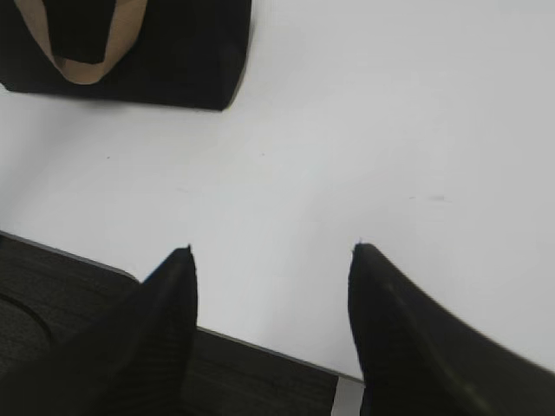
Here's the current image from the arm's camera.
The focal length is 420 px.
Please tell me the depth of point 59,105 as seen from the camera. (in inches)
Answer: approximately 17.6 in
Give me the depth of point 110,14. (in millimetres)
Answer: approximately 375 mm
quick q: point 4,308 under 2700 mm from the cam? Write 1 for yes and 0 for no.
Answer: 1
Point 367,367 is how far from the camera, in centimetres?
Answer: approximately 10.5 cm
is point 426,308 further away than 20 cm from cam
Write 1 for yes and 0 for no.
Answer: 0
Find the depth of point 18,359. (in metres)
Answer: approximately 1.112 m
